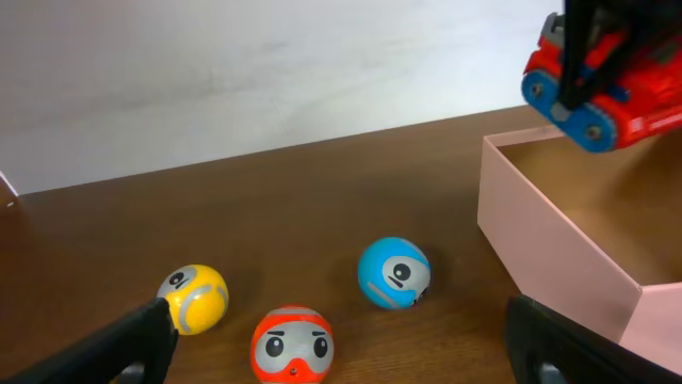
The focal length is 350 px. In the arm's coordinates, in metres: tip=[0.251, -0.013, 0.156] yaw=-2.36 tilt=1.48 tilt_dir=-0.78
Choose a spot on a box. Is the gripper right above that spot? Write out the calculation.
Box: pixel (581, 208)
Spot straight below the gripper: below the image
Offset right in the image ≈ 0.232 m
Offset up in the image ≈ 0.236 m
Image right, in the arm's axes = (cos(yaw), sin(yaw)) = (cos(-2.36), sin(-2.36)) = (-0.710, -0.704)
Image up, in the arm's axes = (-sin(yaw), cos(yaw)) = (0.704, -0.710)
Move = offset right × image right + offset up × image up = 0.232 × (-0.710, -0.704) + 0.236 × (0.704, -0.710) = (0.001, -0.331) m
Target = tip + move = (0.251, -0.013) + (0.001, -0.331) = (0.252, -0.344) m
Distance to move = √(0.001² + (-0.331)²) = 0.331 m
Lined up (within 0.02 m)? 0.331 ≥ 0.02, so no
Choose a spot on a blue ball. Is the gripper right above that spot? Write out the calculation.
Blue ball: pixel (394, 270)
Spot straight below the gripper: below the image
Offset right in the image ≈ 0.024 m
Offset up in the image ≈ 0.129 m
Image right, in the arm's axes = (cos(yaw), sin(yaw)) = (cos(-2.36), sin(-2.36)) = (-0.710, -0.704)
Image up, in the arm's axes = (-sin(yaw), cos(yaw)) = (0.704, -0.710)
Move = offset right × image right + offset up × image up = 0.024 × (-0.710, -0.704) + 0.129 × (0.704, -0.710) = (0.074, -0.108) m
Target = tip + move = (0.251, -0.013) + (0.074, -0.108) = (0.325, -0.121) m
Distance to move = √(0.074² + (-0.108)²) = 0.131 m
Lined up (within 0.02 m)? 0.131 ≥ 0.02, so no
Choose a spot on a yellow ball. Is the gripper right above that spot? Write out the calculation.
Yellow ball: pixel (193, 289)
Spot straight below the gripper: below the image
Offset right in the image ≈ -0.136 m
Offset up in the image ≈ 0.131 m
Image right, in the arm's axes = (cos(yaw), sin(yaw)) = (cos(-2.36), sin(-2.36)) = (-0.710, -0.704)
Image up, in the arm's axes = (-sin(yaw), cos(yaw)) = (0.704, -0.710)
Move = offset right × image right + offset up × image up = -0.136 × (-0.710, -0.704) + 0.131 × (0.704, -0.710) = (0.189, 0.003) m
Target = tip + move = (0.251, -0.013) + (0.189, 0.003) = (0.440, -0.010) m
Distance to move = √(0.189² + 0.003²) = 0.189 m
Lined up (within 0.02 m)? 0.189 ≥ 0.02, so no
